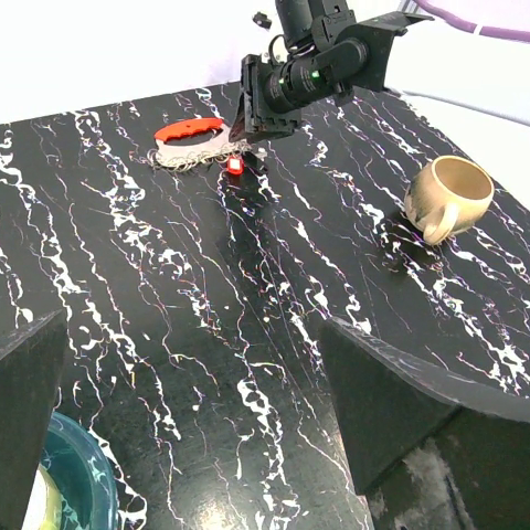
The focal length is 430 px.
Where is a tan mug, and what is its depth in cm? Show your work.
Location: (448, 198)
Edges: (411, 224), (482, 169)
Apparent span = √((482 − 411)² + (224 − 169)²) = 90 px
Actual span ≈ 11.7 cm
Distance = focal length × actual span ÷ apparent span = 430 × 11.7 ÷ 90 = 55.9 cm
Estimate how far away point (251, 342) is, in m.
0.494
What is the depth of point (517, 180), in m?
0.716
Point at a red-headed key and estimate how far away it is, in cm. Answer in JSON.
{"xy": [235, 166], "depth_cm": 64.3}
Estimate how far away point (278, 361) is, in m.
0.485
